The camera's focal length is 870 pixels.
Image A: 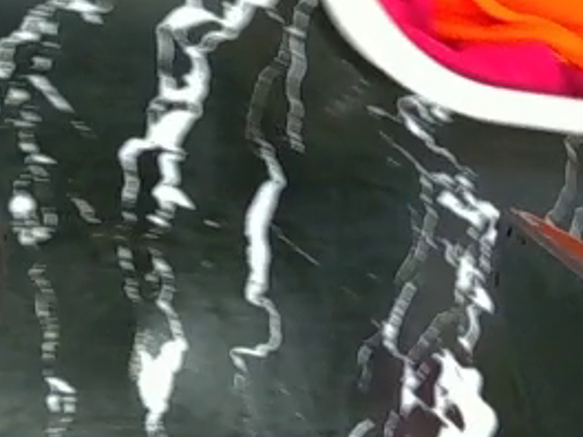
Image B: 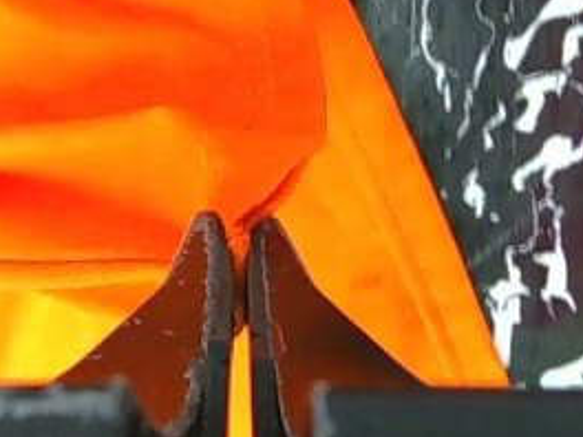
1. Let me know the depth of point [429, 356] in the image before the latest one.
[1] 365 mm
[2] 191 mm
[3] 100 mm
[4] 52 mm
1
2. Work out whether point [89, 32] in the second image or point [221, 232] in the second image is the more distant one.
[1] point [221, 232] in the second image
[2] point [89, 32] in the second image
2
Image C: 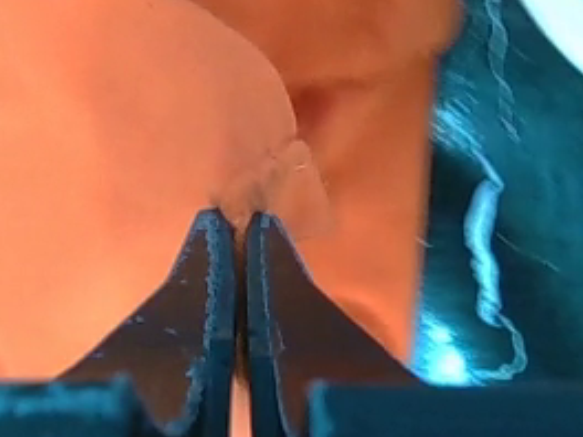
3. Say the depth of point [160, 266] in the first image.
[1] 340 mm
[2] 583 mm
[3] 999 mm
1
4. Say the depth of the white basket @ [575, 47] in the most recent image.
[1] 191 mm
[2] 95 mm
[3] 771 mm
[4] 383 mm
1
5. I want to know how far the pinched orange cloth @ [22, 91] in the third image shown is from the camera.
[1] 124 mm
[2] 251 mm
2
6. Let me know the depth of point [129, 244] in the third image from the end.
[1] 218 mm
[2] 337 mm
2
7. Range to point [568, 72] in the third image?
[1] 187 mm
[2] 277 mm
2
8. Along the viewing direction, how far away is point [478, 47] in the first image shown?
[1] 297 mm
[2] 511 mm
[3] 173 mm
1
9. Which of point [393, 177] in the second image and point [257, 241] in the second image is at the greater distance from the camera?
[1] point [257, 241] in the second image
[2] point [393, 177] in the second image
2
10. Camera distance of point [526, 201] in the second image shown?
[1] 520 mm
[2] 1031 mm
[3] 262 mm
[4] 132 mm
3
